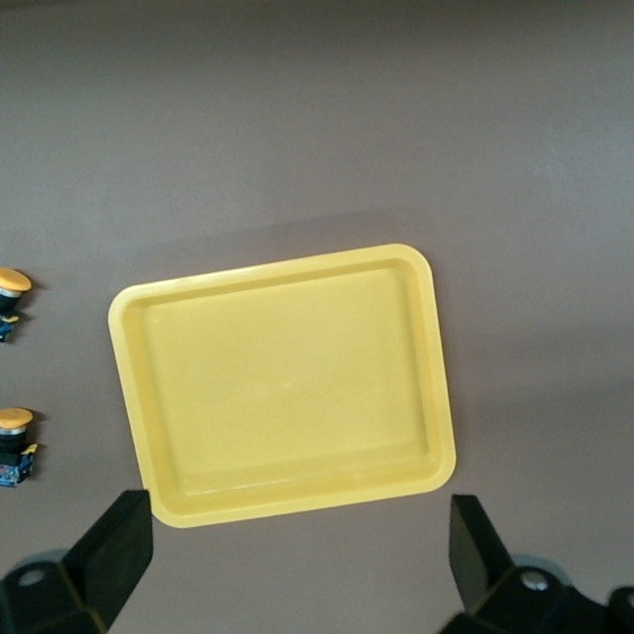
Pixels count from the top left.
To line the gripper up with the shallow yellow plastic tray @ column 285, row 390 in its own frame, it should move 4cm left and 6cm down.
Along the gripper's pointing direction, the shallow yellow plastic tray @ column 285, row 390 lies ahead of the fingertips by 39cm.
